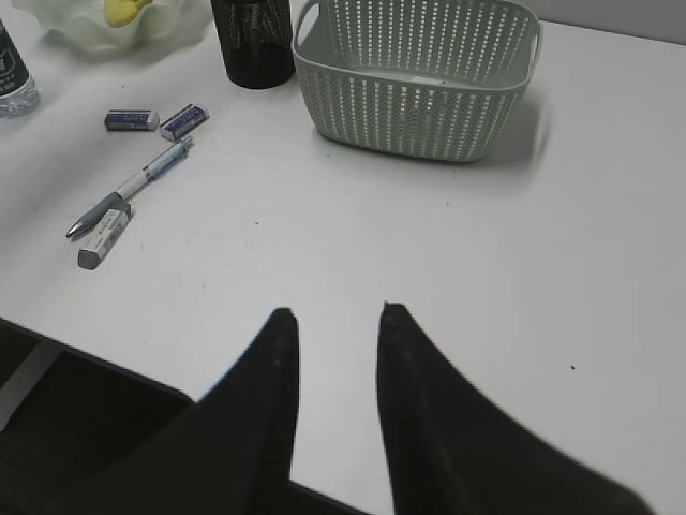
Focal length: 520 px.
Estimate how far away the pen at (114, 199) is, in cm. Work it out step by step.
Actual size ~ 14.3 cm
Endpoints: (66, 236), (193, 140)
Apparent size = sqrt((193 - 66)**2 + (236 - 140)**2) = 159 px
Depth = focal length * actual size / apparent size = 520 * 14.3 / 159 = 46.8 cm
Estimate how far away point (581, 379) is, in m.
0.350
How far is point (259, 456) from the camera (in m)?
0.066
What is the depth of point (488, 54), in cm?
52.6
